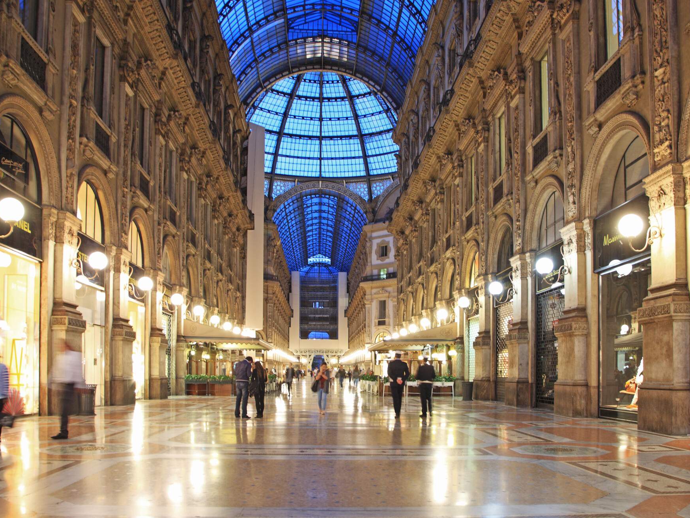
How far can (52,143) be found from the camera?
17385 mm

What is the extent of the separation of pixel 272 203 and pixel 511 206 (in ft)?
179

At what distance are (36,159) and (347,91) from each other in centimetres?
6041

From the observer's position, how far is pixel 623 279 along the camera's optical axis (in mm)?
16239

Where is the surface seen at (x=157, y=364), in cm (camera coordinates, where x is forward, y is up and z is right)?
(2685, -387, -687)

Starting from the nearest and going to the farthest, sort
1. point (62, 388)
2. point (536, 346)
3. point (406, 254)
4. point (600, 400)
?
point (62, 388) < point (600, 400) < point (536, 346) < point (406, 254)

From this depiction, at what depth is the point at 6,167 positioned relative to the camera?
15369mm

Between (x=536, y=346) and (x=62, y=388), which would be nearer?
(x=62, y=388)

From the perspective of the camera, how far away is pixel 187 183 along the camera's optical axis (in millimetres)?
34931

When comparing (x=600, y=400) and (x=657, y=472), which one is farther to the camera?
(x=600, y=400)

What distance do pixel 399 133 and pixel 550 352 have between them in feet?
106

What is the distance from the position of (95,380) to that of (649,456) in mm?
15930

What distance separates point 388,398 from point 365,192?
50997 mm

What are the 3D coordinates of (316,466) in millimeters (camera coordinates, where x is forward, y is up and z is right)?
(8640, -2442, -340)

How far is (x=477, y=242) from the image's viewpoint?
2952cm

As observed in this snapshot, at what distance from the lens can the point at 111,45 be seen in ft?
74.4

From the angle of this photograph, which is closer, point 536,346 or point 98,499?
point 98,499

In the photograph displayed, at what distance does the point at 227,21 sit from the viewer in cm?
4524

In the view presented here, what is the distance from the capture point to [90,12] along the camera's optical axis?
2032 centimetres

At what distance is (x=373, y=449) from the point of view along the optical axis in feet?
34.1

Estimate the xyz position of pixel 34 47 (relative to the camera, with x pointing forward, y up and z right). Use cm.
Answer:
(1639, 472, -695)

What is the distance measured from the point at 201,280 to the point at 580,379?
2290 centimetres

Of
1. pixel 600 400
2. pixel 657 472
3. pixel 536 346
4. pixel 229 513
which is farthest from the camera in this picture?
pixel 536 346
